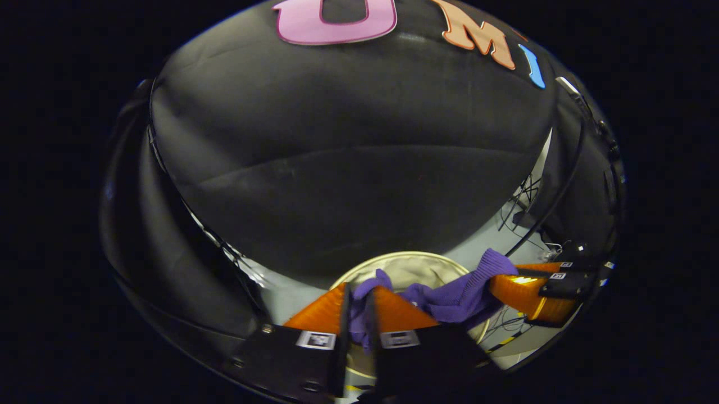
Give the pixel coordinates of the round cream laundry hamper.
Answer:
(392,264)

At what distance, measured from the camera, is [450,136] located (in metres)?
0.350

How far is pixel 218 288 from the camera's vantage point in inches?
12.56

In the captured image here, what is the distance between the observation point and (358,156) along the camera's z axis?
14.05 inches

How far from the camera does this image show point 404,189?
43.0 cm

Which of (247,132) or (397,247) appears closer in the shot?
(247,132)

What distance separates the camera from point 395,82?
260 mm

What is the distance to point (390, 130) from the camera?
0.330m

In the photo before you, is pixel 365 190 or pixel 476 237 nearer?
pixel 365 190

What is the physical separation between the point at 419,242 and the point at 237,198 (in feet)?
1.852

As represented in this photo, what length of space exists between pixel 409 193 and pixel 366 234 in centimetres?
18.0

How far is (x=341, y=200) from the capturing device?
0.418 meters

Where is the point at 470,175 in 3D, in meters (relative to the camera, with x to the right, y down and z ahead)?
(0.299, -0.089, 0.411)

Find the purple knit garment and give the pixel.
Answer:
(455,294)

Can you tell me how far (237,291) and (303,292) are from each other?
32.6 cm

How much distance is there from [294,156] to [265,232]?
25.7 centimetres

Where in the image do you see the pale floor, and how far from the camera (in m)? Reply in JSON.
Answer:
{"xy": [281, 294], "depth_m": 0.654}

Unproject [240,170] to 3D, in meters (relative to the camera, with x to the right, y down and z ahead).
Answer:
(-0.253, -0.083, 0.318)

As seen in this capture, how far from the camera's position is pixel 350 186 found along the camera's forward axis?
0.399 metres

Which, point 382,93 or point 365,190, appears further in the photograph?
point 365,190
